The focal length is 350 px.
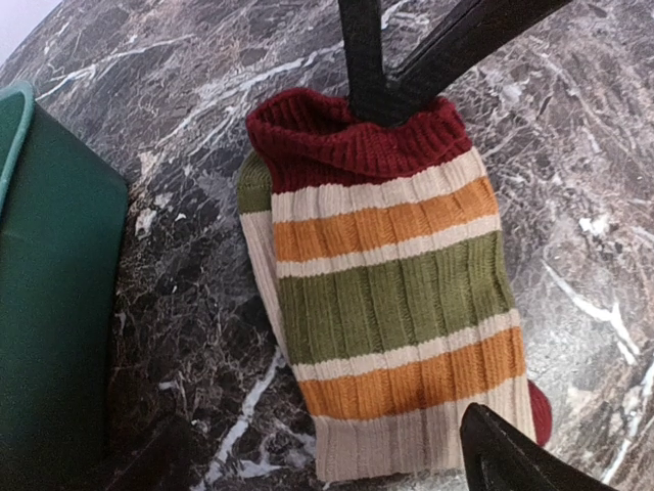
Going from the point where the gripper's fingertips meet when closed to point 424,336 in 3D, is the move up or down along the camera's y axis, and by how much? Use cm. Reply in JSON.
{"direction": "up", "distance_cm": 2.3}

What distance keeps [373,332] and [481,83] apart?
13.7cm

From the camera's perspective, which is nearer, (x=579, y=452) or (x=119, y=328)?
(x=579, y=452)

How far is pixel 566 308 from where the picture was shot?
0.406ft

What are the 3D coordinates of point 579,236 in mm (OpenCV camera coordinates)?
(119, -5, 129)

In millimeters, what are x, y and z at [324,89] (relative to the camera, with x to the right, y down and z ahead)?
(3, -80, 167)

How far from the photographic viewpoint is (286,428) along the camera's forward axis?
0.435 ft

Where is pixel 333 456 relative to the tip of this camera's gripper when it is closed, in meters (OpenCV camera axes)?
(0.003, 0.024, 0.022)

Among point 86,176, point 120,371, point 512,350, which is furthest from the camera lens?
point 120,371

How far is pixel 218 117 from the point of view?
17.4cm

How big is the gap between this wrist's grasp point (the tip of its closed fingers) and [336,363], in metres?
0.03

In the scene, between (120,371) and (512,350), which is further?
(120,371)

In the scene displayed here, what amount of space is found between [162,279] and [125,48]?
7.41 inches

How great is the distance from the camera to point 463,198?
0.382 ft

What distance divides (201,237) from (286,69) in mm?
101

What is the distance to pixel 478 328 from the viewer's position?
0.11 metres

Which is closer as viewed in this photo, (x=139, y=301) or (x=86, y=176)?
(x=86, y=176)

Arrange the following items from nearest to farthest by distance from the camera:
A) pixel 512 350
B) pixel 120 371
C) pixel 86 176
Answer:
1. pixel 512 350
2. pixel 86 176
3. pixel 120 371

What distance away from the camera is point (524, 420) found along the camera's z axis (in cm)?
10.1

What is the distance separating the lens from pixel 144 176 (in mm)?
174

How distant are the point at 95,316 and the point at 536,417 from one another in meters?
0.20

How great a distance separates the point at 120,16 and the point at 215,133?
191mm

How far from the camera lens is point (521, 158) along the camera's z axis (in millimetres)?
142

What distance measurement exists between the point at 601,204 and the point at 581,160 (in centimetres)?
2.4

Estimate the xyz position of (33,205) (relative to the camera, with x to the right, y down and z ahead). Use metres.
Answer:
(-0.104, -0.015, 0.098)

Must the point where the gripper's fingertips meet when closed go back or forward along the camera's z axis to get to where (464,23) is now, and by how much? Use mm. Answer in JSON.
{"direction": "back", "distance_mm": 21}

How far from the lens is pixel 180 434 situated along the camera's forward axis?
0.09 metres
